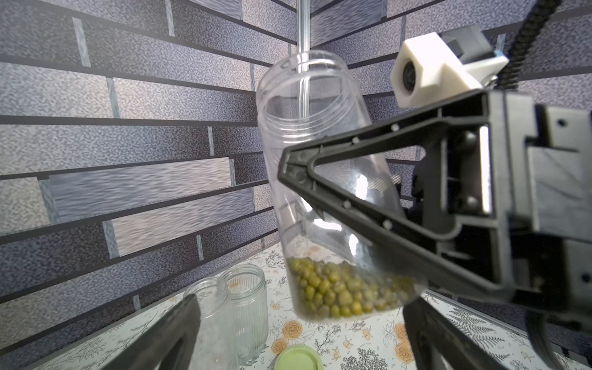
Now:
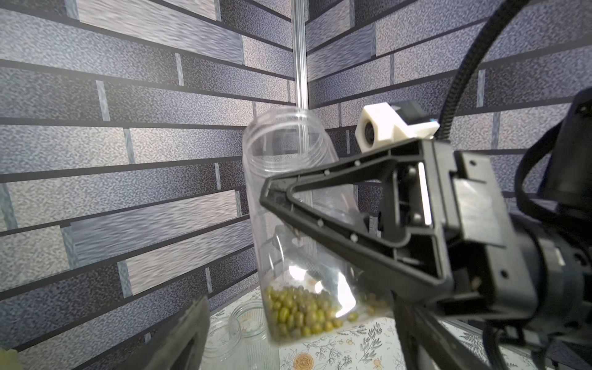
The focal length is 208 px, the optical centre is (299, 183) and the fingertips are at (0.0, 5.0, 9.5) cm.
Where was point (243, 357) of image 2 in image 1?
[231, 320]
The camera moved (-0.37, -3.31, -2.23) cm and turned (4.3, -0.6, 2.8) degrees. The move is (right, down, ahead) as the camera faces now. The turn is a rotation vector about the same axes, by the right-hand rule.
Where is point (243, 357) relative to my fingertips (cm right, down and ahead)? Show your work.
Same point in image 1: (231, 320)
Lens distortion: small, but non-square pixels can throw off triangulation
Depth ≈ 27.1 cm
Right of the camera ≈ -7.3 cm
Down from the camera ≈ 21.3 cm
Offset = (right, down, depth) − fingertips = (-7.3, 21.3, 27.1) − (0.0, 5.0, 9.5) = (-7.3, 16.3, 17.6) cm
Between the fingers? no
